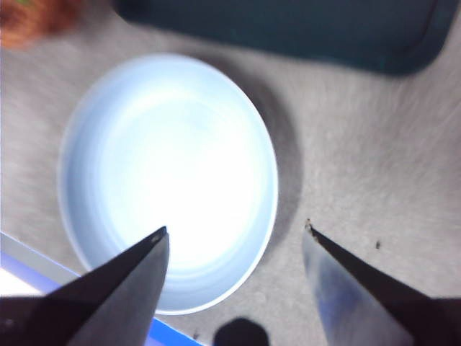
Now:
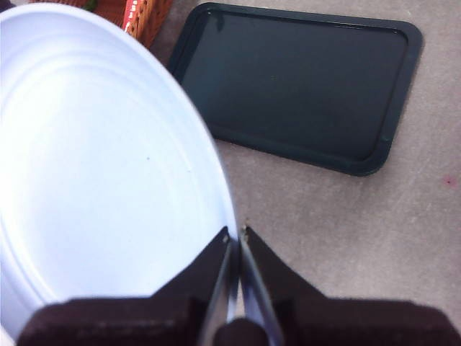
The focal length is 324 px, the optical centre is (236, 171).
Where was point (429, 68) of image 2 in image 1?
out of view
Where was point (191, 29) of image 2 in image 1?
out of view
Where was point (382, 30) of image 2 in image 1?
out of view
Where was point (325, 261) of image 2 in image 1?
[344, 197]
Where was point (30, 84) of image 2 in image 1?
out of view
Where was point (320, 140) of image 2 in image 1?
[342, 28]
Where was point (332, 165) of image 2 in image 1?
[359, 66]
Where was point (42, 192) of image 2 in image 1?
out of view
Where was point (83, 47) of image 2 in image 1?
out of view
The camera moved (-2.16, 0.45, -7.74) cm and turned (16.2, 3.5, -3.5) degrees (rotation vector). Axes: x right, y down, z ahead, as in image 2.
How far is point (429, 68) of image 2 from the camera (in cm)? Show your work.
Same point in image 1: out of view, so can't triangulate
Estimated depth ~ 31.2 cm
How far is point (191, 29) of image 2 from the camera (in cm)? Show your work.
Same point in image 1: out of view, so can't triangulate
Estimated depth ~ 41.0 cm
